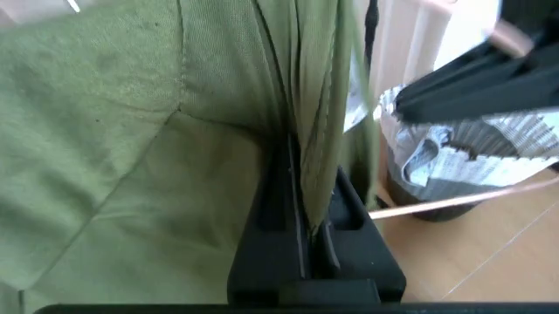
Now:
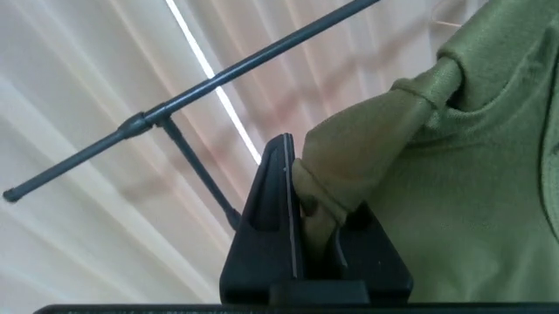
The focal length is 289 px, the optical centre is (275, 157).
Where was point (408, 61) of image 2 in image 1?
out of view
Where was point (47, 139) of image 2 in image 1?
out of view
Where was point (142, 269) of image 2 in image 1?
out of view
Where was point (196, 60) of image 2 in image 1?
out of view
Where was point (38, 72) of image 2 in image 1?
out of view
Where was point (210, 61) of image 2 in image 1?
out of view
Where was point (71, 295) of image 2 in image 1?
out of view
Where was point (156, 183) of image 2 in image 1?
out of view
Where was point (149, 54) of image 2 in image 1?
out of view
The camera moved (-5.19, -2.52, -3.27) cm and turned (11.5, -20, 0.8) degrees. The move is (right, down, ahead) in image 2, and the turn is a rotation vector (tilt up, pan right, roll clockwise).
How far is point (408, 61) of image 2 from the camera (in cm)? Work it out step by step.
Same point in image 1: out of view, so can't triangulate
Estimated depth ≈ 87.1 cm
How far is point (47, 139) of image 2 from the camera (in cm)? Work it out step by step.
Same point in image 1: out of view, so can't triangulate
Estimated depth ≈ 70.0 cm
